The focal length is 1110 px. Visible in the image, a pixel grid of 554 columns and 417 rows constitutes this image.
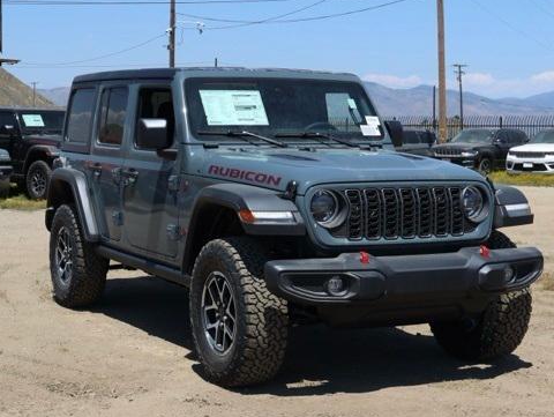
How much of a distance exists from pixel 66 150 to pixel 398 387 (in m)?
4.06

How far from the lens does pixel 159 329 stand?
8.41 m

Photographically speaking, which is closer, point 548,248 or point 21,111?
point 548,248

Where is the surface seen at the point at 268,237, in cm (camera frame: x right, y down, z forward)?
(-5, 17, 651)

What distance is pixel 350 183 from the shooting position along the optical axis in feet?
20.6

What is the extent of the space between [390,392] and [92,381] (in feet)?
5.80

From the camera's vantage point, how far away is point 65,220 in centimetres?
902

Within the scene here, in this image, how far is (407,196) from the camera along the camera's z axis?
645 centimetres

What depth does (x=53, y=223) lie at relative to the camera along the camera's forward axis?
933 cm

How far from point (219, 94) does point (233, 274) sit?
5.75ft

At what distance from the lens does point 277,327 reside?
6.23 metres

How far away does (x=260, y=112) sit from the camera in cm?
759

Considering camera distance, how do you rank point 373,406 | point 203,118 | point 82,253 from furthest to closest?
1. point 82,253
2. point 203,118
3. point 373,406

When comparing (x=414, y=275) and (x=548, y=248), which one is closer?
(x=414, y=275)

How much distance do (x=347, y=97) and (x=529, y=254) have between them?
79.4 inches

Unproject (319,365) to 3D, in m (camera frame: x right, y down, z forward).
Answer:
(0.27, 1.02, 7.17)

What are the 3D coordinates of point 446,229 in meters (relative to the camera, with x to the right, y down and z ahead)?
(1.00, 0.12, 6.55)

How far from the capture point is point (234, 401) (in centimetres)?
620

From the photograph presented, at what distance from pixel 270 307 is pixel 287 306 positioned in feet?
0.57

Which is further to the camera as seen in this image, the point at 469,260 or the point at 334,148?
the point at 334,148

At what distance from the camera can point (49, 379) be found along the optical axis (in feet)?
21.9

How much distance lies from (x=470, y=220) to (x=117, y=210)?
286 cm

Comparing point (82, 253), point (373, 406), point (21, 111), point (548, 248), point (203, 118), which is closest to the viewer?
point (373, 406)
